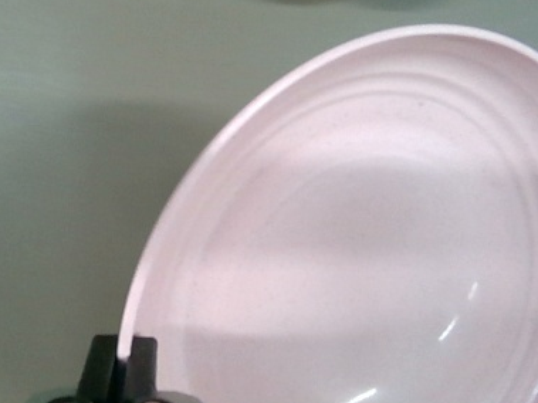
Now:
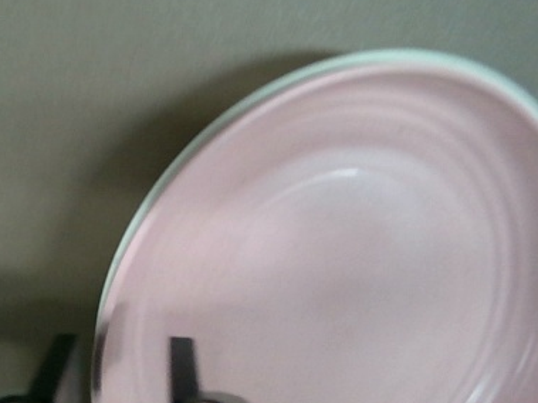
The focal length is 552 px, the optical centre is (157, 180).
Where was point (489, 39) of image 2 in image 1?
out of view
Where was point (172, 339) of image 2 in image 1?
on the gripper
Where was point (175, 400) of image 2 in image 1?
on the gripper
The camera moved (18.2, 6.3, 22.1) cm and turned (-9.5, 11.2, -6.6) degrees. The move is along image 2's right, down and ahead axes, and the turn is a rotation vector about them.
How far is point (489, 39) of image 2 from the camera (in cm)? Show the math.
Match in image 1: out of view, so can't triangulate
Depth ≈ 19.5 cm
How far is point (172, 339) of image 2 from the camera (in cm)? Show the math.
Match in image 1: it moves with the camera, so can't triangulate
Depth ≈ 15.8 cm
